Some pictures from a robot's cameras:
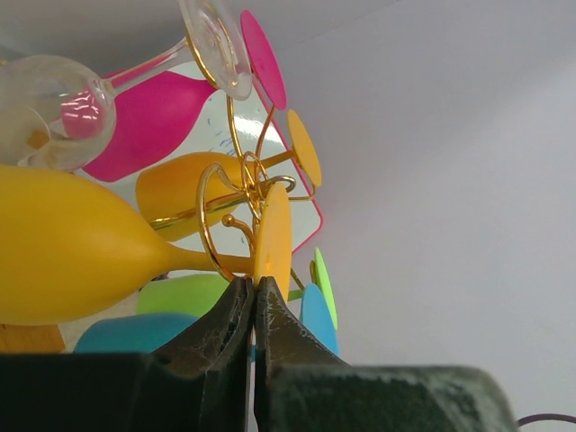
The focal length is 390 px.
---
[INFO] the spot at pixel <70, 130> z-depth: 22.8 cm.
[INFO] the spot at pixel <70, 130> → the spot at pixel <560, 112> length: 74.4 cm.
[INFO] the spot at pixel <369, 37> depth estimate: 72.0 cm.
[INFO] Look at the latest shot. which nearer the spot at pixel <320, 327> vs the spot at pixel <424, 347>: The spot at pixel <320, 327>.
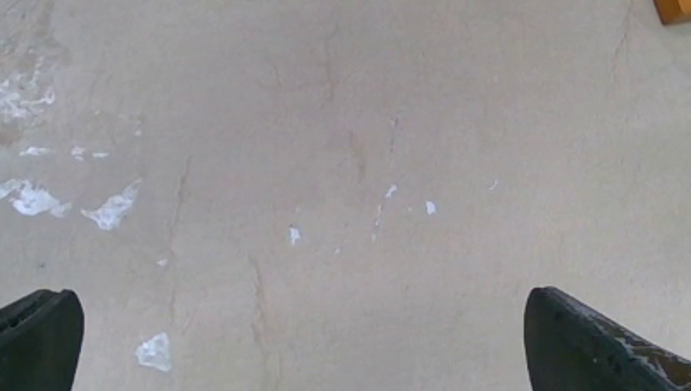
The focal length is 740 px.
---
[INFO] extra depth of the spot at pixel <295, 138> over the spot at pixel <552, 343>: 24.2 cm.
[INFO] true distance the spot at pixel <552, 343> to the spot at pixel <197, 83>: 27.6 cm.
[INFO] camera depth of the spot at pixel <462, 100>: 39.5 cm.
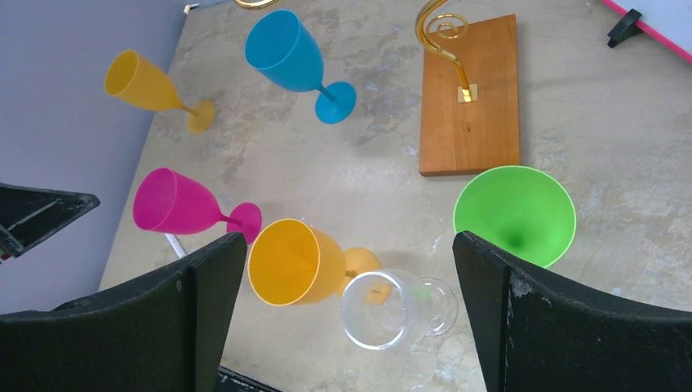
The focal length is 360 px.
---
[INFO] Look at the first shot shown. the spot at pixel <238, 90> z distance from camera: 21.9 cm.
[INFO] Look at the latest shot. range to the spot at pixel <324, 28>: 62.9 cm.
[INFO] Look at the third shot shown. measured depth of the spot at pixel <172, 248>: 65.2 cm.
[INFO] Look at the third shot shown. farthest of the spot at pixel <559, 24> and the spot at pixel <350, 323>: The spot at pixel <559, 24>.
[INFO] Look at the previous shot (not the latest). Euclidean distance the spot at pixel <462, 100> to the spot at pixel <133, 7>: 17.7 cm.
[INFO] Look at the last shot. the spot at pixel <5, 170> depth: 60.6 cm.
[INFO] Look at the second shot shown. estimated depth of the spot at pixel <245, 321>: 35.1 cm.
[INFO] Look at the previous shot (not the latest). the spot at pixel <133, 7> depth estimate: 37.2 cm.
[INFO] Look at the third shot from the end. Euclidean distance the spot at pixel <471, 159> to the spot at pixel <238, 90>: 60.1 cm.
